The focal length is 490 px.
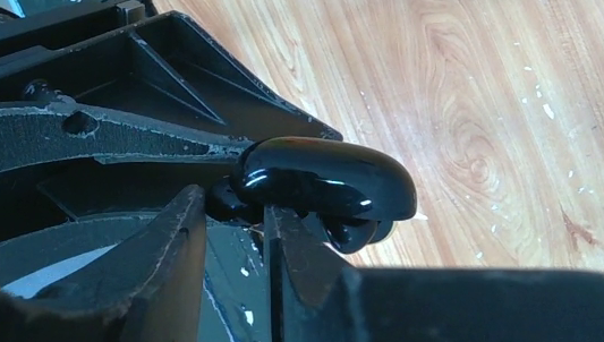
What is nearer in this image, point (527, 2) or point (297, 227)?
point (297, 227)

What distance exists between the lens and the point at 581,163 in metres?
0.283

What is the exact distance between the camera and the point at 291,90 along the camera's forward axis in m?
0.329

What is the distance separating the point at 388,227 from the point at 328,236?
0.019 meters

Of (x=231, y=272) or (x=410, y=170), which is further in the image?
(x=231, y=272)

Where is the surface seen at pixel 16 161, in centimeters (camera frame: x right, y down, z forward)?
(-7.9, -0.2, 12.7)

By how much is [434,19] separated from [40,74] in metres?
0.219

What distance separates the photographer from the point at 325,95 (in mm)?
322

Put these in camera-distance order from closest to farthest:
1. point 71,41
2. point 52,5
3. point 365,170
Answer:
point 365,170 < point 71,41 < point 52,5

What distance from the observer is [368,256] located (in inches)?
13.95

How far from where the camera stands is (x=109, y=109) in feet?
0.441

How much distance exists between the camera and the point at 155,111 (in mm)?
151

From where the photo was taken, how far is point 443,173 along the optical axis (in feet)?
1.026

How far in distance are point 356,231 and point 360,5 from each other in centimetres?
18.9

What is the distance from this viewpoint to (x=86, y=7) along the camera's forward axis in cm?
16.4

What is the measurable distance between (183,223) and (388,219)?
2.43 inches

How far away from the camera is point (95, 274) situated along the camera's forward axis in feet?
0.262

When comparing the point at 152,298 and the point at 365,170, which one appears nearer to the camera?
the point at 152,298

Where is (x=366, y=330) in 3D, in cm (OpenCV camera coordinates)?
(0.4, 1.0, 3.3)

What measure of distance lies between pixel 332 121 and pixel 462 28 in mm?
98

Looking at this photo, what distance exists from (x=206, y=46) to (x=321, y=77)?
0.507 feet

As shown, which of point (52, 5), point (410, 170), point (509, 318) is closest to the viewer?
point (509, 318)

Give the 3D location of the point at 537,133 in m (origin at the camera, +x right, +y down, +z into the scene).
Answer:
(0.131, -0.022, 0.285)
